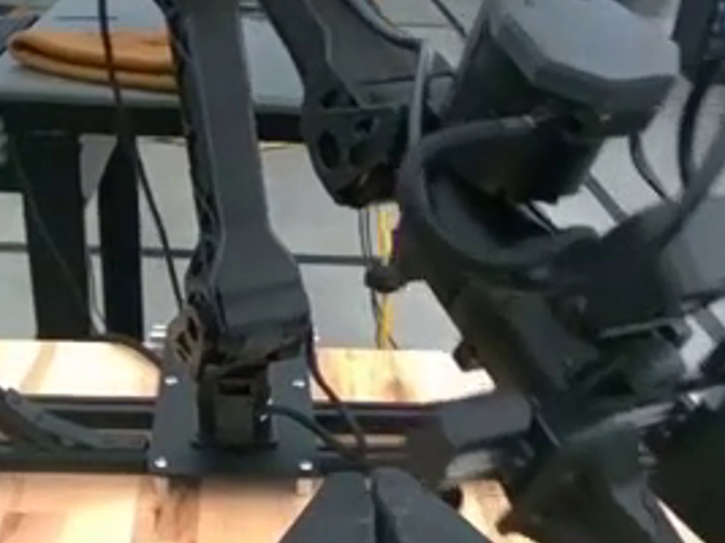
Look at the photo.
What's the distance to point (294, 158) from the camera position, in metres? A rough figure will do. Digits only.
3.70
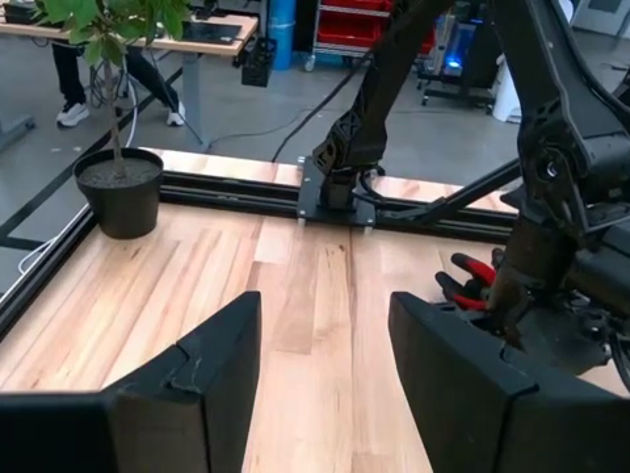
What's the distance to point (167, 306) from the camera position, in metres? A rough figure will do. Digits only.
0.52
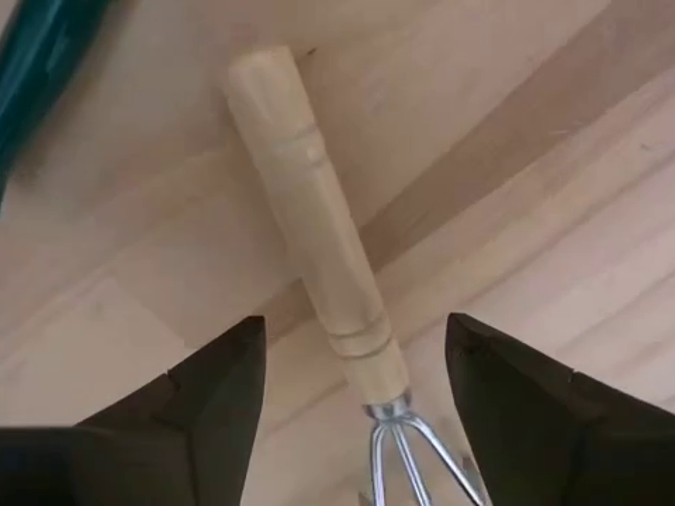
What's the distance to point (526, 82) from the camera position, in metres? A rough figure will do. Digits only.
0.12
